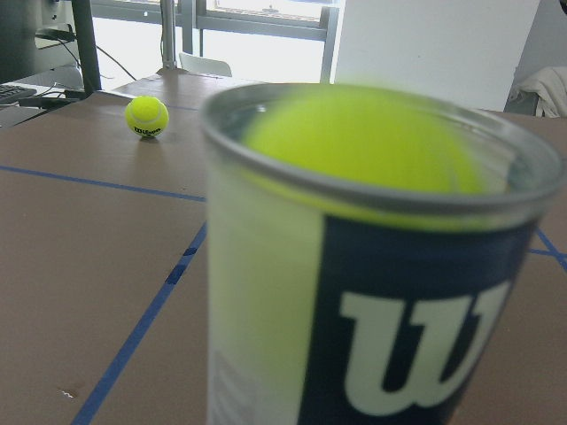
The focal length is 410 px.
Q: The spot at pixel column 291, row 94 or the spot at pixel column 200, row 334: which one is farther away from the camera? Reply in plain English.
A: It would be the spot at pixel column 200, row 334.
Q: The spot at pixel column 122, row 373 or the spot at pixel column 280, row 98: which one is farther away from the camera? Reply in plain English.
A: It would be the spot at pixel column 122, row 373.
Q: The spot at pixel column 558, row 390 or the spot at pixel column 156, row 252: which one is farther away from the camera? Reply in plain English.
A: It would be the spot at pixel column 156, row 252.
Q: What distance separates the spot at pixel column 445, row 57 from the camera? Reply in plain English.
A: The depth is 217.1 cm.
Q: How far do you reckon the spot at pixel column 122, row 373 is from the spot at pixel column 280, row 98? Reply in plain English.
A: About 21.0 cm, straight-line.
